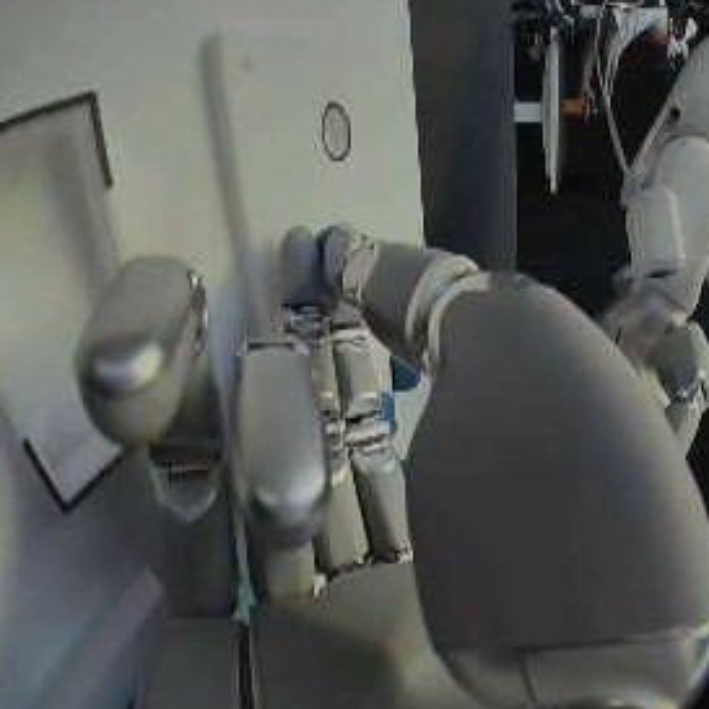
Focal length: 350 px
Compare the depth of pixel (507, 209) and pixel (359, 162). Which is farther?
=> pixel (507, 209)
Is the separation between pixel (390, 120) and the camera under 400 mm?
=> yep
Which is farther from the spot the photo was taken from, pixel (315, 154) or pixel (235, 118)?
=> pixel (315, 154)
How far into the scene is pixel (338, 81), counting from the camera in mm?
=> 152 mm
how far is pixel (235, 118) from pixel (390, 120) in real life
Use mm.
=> 114 mm
